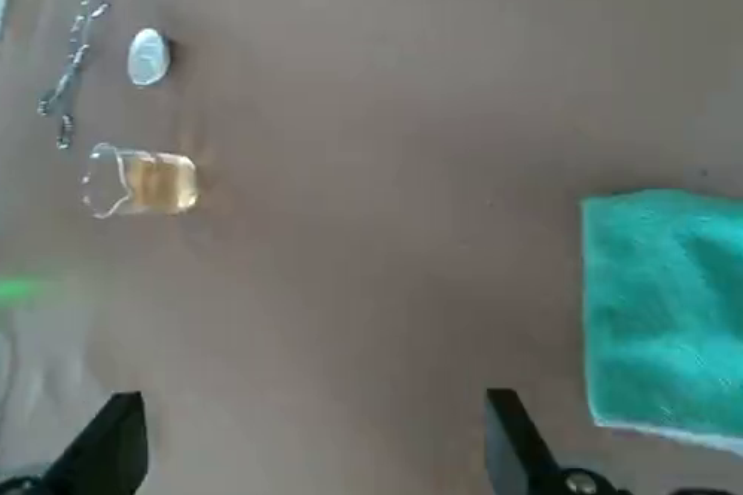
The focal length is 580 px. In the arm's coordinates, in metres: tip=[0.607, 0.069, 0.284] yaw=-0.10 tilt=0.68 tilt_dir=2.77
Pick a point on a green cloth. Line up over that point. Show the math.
Green cloth: pixel (696, 295)
Spot straight below the gripper: (602, 291)
Error right in the picture ≈ 0.053 m
Error up in the picture ≈ 0.001 m
Picture right, in the arm's axes = (cos(yaw), sin(yaw)) = (cos(-0.10), sin(-0.10)) = (0.995, -0.100)
Picture up, in the arm's axes = (-sin(yaw), cos(yaw)) = (0.100, 0.995)
Move = error right × picture right + error up × picture up = 0.053 × (0.995, -0.100) + 0.001 × (0.100, 0.995) = (0.053, -0.004) m
New position = tip + move = (0.607, 0.069) + (0.053, -0.004) = (0.660, 0.065) m
Distance to move = √(0.053² + (-0.004)²) = 0.053 m
Lined up already (within 0.02 m)? 0.053 ≥ 0.02, so no
